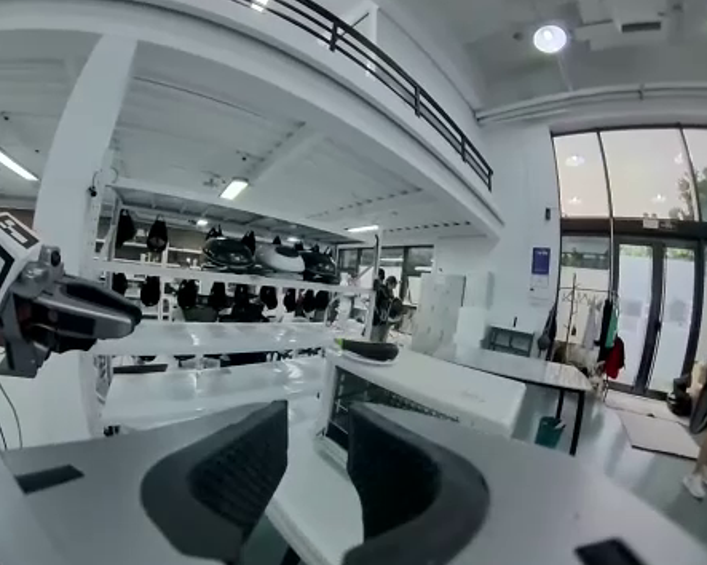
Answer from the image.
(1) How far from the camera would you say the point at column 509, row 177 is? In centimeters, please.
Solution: 395 centimetres
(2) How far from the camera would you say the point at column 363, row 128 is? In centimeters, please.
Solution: 167 centimetres
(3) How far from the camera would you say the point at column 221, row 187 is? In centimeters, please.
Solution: 293 centimetres
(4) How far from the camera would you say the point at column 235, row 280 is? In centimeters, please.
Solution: 124 centimetres
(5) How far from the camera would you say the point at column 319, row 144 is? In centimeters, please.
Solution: 229 centimetres
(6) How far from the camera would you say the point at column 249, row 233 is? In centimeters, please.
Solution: 183 centimetres
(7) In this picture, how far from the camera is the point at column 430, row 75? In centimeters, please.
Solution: 302 centimetres
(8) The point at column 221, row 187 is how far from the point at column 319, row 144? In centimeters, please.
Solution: 165 centimetres
